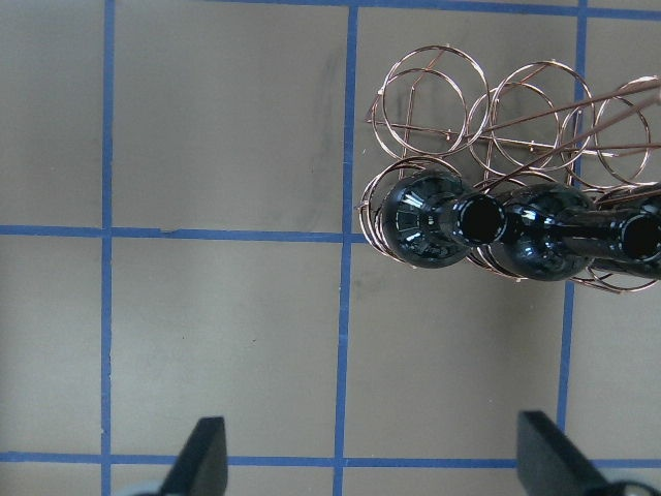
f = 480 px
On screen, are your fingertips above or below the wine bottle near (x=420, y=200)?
below

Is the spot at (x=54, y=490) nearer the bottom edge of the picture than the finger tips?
yes

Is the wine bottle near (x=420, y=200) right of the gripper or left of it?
right

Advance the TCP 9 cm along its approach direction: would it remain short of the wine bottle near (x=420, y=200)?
yes

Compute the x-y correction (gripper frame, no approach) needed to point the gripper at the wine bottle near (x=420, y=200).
4.8 cm to the right, 7.5 cm up

